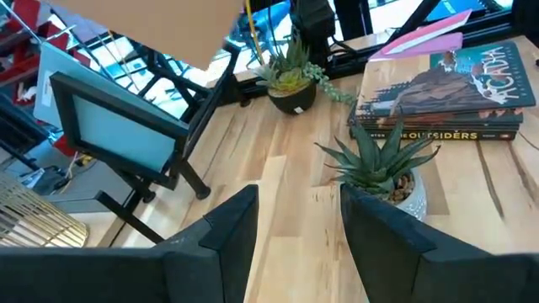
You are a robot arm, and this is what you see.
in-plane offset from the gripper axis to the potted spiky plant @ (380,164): 107 mm to the right; 56 mm down.
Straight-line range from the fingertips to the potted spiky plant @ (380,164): 215 mm.
